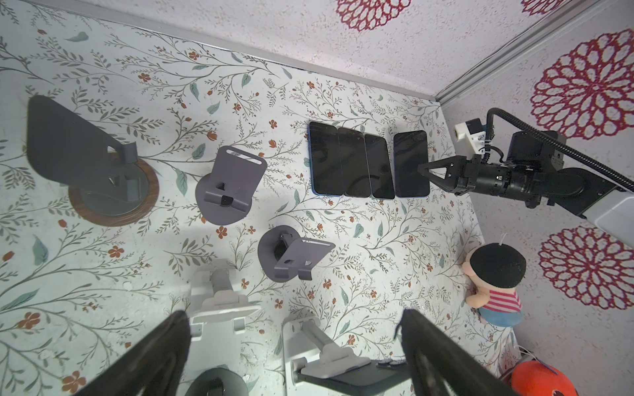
Q1. To tow the plush doll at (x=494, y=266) further from the centre of the photo, which side of it should the rope be tied to, left or right?
A1. Right.

Q2. Would a robot be mistaken if it reported that the blue-edged phone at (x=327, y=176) appears left of the plush doll in the camera image?
A2. No.

